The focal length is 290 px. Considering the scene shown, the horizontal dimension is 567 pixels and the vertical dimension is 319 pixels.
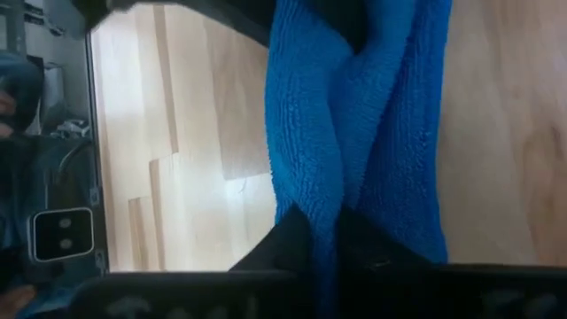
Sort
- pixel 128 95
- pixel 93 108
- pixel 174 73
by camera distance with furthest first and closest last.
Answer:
1. pixel 93 108
2. pixel 128 95
3. pixel 174 73

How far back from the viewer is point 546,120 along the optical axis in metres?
0.081

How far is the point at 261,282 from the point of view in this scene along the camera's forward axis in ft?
0.117

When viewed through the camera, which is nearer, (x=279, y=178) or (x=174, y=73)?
(x=279, y=178)

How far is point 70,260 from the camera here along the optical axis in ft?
0.851

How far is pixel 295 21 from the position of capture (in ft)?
0.326

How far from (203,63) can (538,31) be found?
0.524 ft

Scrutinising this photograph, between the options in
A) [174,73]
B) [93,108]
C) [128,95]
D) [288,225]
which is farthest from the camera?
[93,108]

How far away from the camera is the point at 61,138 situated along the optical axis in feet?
0.960

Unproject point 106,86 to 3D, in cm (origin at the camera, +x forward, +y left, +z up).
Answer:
(27.8, 17.3, 7.2)

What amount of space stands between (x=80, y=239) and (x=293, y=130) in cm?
26.9

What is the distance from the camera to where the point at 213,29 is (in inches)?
6.85

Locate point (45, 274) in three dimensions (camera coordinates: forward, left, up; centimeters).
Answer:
(25.5, 21.4, -10.1)

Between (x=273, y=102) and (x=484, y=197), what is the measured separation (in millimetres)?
75

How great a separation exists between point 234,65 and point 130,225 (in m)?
0.171

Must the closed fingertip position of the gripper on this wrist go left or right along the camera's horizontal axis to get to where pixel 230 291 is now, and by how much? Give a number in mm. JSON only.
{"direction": "left", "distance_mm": 17}

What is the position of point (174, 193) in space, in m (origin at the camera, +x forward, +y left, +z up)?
(0.201, 0.078, -0.023)

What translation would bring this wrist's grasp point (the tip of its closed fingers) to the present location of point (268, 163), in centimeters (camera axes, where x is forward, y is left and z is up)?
(3.6, 1.9, 1.7)

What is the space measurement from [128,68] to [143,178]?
0.099 metres

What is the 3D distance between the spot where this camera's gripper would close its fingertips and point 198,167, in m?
0.100

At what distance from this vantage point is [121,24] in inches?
10.12

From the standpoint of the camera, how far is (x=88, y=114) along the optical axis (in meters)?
0.305

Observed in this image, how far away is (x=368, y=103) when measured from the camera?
0.329 feet

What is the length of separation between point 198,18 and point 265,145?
10.1cm

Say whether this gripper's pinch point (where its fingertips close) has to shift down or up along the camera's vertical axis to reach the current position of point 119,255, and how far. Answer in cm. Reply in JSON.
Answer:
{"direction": "down", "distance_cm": 6.7}

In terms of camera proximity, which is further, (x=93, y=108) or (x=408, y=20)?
(x=93, y=108)

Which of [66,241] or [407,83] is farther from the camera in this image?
[66,241]
